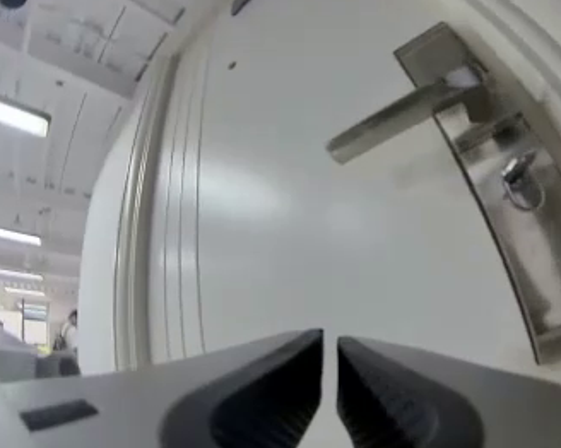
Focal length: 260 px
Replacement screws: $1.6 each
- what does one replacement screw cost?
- $1.6
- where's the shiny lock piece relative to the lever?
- It's below the lever, on the same metal plate.
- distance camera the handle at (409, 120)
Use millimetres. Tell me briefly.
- 154 mm from the camera.
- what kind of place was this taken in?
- It's an indoor room with a white ceiling and strip lights, possibly an office or lab.
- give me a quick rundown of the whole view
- The camera is looking up at a white door with a metal lever and lock plate on the right side. Two dark gripper fingers show at the bottom. On the left there's a bright room with ceiling lights and part of a person in the background.
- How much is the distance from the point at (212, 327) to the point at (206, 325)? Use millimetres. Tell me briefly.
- 22 mm
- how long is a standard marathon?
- A marathon is about 42.2 km long.
